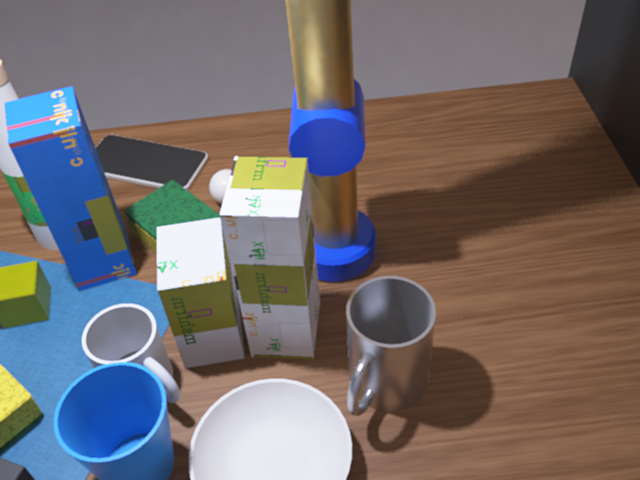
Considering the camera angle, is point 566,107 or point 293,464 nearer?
point 293,464

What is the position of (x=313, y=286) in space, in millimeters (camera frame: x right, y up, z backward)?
(-6, -45, -689)

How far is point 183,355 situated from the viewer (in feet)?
2.288

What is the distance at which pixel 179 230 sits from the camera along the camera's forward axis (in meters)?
0.669

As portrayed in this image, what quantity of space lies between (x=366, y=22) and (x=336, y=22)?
1817 millimetres

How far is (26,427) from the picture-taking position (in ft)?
2.201

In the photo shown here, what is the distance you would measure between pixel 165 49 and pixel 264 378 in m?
1.779

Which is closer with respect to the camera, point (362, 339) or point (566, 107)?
point (362, 339)

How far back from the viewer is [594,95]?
0.943 m

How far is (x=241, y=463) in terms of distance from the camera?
638mm

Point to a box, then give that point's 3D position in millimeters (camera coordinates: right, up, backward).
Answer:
(69, 186), at (-240, 51, -687)

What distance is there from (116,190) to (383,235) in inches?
13.44

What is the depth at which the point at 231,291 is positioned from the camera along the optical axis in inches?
26.51

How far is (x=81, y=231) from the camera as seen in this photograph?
2.396 feet

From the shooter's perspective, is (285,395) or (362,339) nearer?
(362,339)

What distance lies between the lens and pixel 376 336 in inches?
27.71

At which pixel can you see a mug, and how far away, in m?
[389, 364], 0.610 m

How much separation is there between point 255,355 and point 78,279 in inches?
8.57

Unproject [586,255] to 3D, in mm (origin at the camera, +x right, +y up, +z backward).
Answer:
(292, -17, -785)
